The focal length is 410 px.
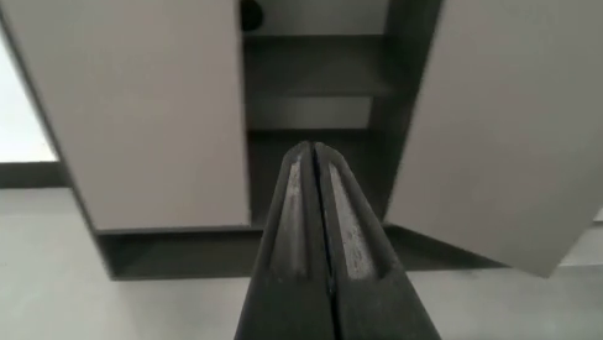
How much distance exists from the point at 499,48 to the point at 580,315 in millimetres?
415

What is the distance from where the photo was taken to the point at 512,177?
15.63 inches

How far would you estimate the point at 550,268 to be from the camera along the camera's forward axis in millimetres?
442

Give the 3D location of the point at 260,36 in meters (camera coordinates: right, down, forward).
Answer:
(-0.055, -0.177, 0.537)

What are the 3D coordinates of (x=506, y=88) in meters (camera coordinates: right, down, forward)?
(0.173, -0.069, 0.352)

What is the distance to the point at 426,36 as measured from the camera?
37.4 cm

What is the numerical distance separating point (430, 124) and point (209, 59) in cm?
21.7

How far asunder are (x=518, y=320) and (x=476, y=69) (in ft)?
1.180

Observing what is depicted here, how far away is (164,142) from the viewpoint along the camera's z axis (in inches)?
15.36

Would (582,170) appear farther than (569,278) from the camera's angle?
No

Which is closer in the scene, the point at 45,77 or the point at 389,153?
the point at 45,77

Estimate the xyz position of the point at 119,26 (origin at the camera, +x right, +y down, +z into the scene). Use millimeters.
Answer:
(-145, -114, 314)

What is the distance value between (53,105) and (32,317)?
29.6 cm

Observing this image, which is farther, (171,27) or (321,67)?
(321,67)

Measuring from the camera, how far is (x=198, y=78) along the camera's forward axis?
0.351 m

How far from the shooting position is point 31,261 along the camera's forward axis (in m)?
0.541

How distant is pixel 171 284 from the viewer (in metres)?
0.531

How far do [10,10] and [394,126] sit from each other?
376mm

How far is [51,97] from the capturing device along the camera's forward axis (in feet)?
1.128

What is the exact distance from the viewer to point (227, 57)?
13.45 inches

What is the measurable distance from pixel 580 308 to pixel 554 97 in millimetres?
369
